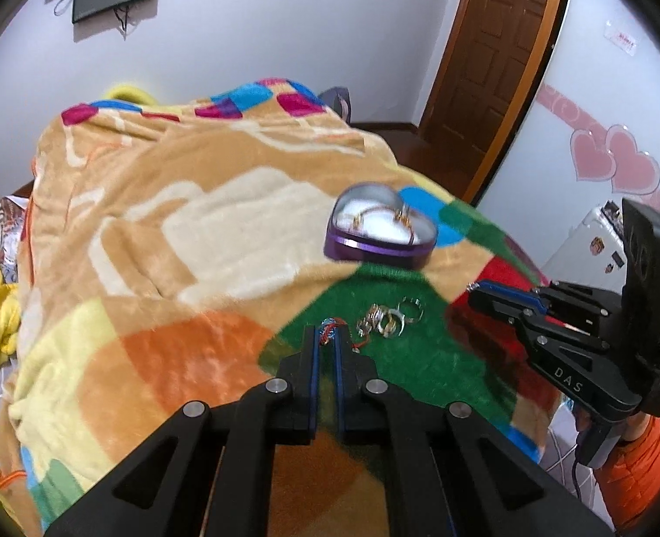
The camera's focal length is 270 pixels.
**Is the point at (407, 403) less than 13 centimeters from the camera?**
yes

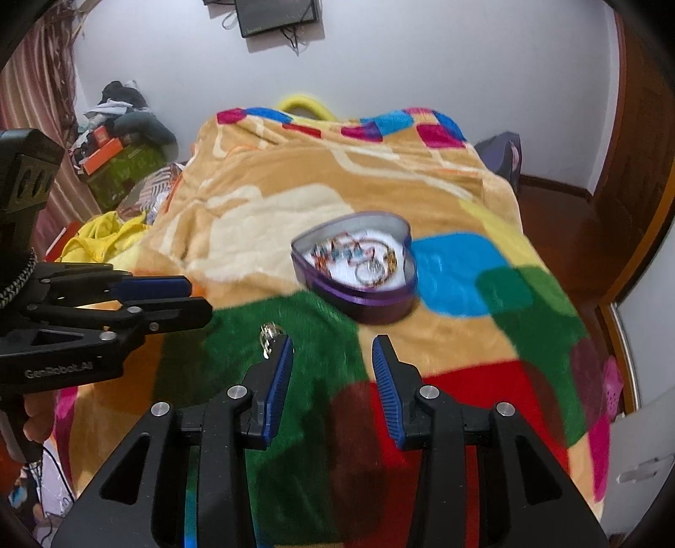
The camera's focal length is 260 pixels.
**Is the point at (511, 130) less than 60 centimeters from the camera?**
no

